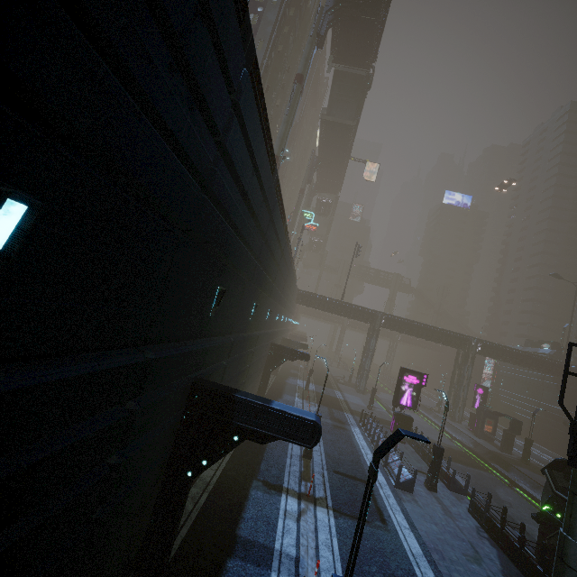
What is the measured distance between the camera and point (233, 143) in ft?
20.2

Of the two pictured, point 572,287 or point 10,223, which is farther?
point 572,287

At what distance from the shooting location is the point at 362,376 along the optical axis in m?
41.7

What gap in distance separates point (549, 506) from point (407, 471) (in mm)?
5966

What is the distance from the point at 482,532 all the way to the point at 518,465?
19249mm

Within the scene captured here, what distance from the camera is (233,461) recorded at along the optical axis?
13.9 m

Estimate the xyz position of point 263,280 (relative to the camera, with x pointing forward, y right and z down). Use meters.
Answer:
(13.94, -1.20, -0.37)

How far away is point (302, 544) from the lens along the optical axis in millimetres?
9828

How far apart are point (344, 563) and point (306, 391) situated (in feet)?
77.5

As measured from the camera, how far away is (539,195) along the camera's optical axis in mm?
77250

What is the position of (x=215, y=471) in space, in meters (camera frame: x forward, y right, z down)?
(12.67, -3.23, 8.02)

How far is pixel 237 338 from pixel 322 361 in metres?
60.1

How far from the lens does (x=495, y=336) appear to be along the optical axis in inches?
3123

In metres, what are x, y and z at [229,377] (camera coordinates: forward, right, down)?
(12.96, -2.65, 3.99)

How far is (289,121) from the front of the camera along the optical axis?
2884cm

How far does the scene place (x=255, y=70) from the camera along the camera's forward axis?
7562 millimetres

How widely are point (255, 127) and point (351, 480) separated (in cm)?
1691

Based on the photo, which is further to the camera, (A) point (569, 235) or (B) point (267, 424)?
(A) point (569, 235)

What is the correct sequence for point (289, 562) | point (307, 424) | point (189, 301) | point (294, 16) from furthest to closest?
point (294, 16) > point (289, 562) > point (307, 424) > point (189, 301)

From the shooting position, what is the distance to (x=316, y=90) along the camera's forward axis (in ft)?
225

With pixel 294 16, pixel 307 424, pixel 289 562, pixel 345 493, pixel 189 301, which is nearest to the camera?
pixel 189 301

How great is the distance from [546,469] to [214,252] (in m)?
17.8

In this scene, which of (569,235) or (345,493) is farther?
(569,235)
